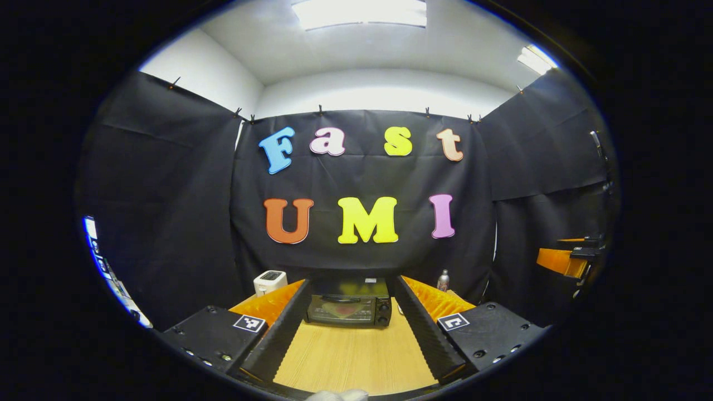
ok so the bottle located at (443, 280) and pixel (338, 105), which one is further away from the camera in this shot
pixel (338, 105)
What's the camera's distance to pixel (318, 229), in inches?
38.2
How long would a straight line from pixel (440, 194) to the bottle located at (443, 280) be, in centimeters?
57.0
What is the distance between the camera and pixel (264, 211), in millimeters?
971
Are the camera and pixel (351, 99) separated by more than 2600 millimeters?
no
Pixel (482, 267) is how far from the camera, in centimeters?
87.9
